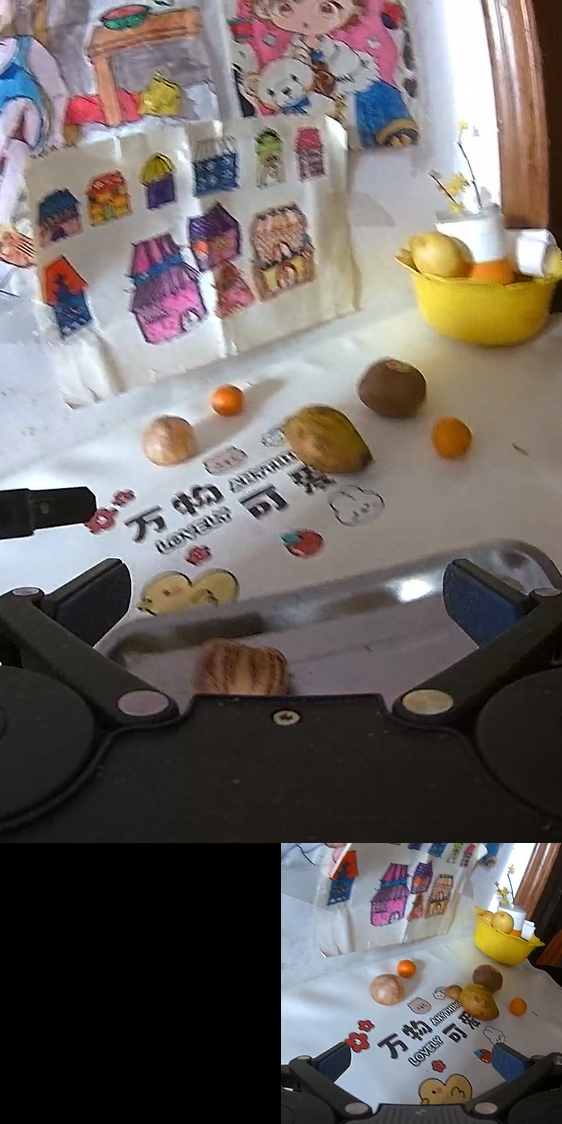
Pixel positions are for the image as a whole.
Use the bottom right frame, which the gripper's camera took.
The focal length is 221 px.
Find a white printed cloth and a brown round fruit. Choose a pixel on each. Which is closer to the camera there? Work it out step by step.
White printed cloth: pixel (300, 1023), depth ≈ 25.0 cm
Brown round fruit: pixel (487, 977), depth ≈ 41.8 cm
Compare the depths: 25.0 < 41.8
Closer to the camera: white printed cloth
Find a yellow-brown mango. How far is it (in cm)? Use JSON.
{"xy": [479, 1001], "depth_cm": 33.7}
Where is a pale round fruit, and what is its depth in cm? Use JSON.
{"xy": [386, 989], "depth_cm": 30.9}
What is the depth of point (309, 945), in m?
0.287
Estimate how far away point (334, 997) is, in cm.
30.6
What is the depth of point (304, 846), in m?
0.190
